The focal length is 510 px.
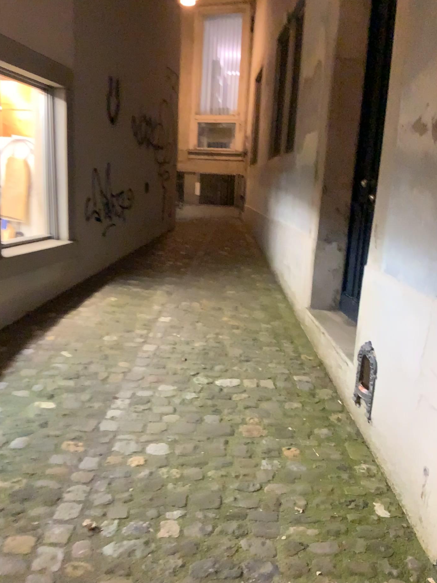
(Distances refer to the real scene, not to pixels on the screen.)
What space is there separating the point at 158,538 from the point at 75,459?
1.80 ft

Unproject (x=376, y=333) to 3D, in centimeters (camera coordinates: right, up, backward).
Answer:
(66, -18, -211)

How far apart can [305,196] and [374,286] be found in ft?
5.43

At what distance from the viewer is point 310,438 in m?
2.22

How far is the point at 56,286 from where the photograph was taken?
12.9ft

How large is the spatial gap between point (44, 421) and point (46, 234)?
7.26 feet

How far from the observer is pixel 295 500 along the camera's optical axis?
183 centimetres

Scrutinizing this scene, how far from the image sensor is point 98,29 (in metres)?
4.36

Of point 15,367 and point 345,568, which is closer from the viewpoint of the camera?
point 345,568

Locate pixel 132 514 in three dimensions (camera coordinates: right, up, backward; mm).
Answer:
(-297, -765, -1739)

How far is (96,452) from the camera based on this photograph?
2067 mm

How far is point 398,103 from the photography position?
1.99 meters

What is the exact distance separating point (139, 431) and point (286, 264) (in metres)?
2.39

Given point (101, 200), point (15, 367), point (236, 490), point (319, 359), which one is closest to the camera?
point (236, 490)

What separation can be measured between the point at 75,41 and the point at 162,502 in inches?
140

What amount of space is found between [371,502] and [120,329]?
2007 millimetres

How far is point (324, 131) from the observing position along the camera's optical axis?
3.23 meters

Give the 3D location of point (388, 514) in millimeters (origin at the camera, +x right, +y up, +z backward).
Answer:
(592, -776, -1771)

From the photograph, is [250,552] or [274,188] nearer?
[250,552]

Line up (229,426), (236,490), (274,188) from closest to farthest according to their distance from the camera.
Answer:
1. (236,490)
2. (229,426)
3. (274,188)

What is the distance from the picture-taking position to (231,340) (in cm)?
324

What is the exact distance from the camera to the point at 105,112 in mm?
4660

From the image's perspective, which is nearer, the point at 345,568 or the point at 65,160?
the point at 345,568
